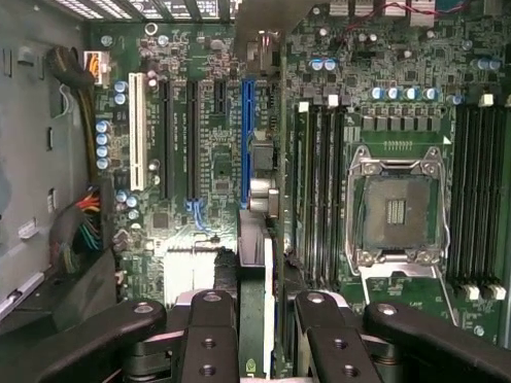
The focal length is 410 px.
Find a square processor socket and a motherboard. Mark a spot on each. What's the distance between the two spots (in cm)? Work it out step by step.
Square processor socket: at (397, 202), depth ≈ 31.2 cm
Motherboard: at (374, 123), depth ≈ 30.6 cm
Gap across the image ≈ 6.4 cm
Depth gap = 31.2 - 30.6 = 0.6 cm
Straight-line distance = sqrt(gap across the image^2 + depth gap^2) = sqrt(6.4^2 + 0.6^2) = 6.4 cm
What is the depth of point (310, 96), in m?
0.302
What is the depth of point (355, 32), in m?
0.300
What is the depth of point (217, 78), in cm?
30.3
